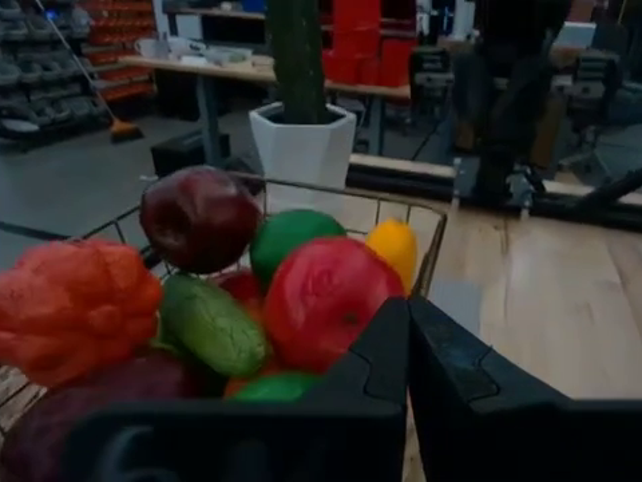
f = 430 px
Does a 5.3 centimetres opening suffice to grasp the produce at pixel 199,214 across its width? no
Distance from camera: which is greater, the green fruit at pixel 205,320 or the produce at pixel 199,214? the produce
